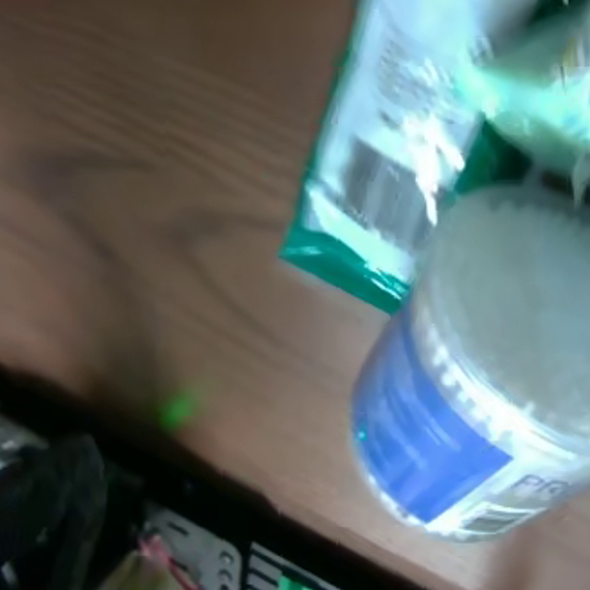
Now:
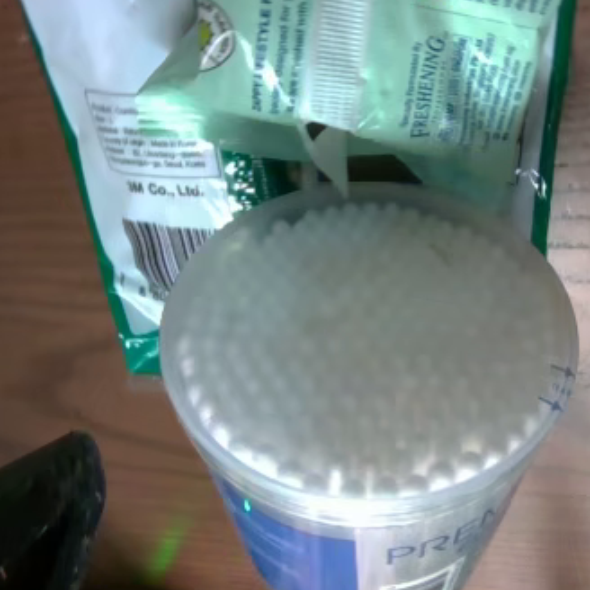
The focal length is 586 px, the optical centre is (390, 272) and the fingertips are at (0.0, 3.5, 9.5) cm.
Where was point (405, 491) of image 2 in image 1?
[567, 439]
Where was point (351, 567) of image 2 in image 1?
[485, 475]
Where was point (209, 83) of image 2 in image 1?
[540, 90]
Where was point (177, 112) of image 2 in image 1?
[488, 92]
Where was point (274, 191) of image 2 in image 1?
[501, 175]
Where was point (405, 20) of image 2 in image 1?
out of view
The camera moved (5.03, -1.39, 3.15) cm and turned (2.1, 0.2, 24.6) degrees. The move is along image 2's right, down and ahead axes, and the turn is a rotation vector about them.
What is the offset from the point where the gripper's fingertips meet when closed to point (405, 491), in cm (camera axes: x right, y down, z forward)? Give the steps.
In image 1: (567, 439)
Lens distortion: small
Without the rotation = (567, 439) rotated by (-2.1, -0.2, -24.6) degrees = (625, 372)
Parallax in x = 625 - 405 = 220 px
Pixels from centre = 625 - 390 = 235 px
Depth = (focal length * move right - pixels from centre * move ahead) / parallax = (586 * 5.03 - 235 * 3.15) / 220 = (2947.58 - 740.25) / 220 = 2207.33 / 220 = 10.0 cm
Right of the camera = (x - centre x) * depth / focal length = (405 - 390) * 10.0 / 586 = 0.3 cm
Down from the camera = (y - centre y) * depth / focal length = (491 - 272) * 10.0 / 586 = 3.7 cm
From the fingertips = (right, down, depth) - fingertips = (0.3, 3.7, 10.0) - (0.0, 3.5, 9.5) = (0.3, 0.2, 0.5) cm
Is that point where the fingertips would close? yes
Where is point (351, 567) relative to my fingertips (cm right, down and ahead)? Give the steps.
In image 1: (485, 475)
Lens distortion: small
Without the rotation = (485, 475) rotated by (-2.1, -0.2, -24.6) degrees = (565, 440)
Parallax in x = 565 - 351 = 214 px
Pixels from centre = 565 - 390 = 175 px
Depth = (focal length * move right - pixels from centre * move ahead) / parallax = (586 * 5.03 - 175 * 3.15) / 214 = (2947.58 - 551.25) / 214 = 2396.33 / 214 = 11.2 cm
Right of the camera = (x - centre x) * depth / focal length = (351 - 390) * 11.2 / 586 = -0.7 cm
Down from the camera = (y - centre y) * depth / focal length = (567 - 272) * 11.2 / 586 = 5.6 cm
From the fingertips = (right, down, depth) - fingertips = (-0.7, 5.6, 11.2) - (0.0, 3.5, 9.5) = (-0.7, 2.1, 1.7) cm
Is that point where the fingertips would close? no
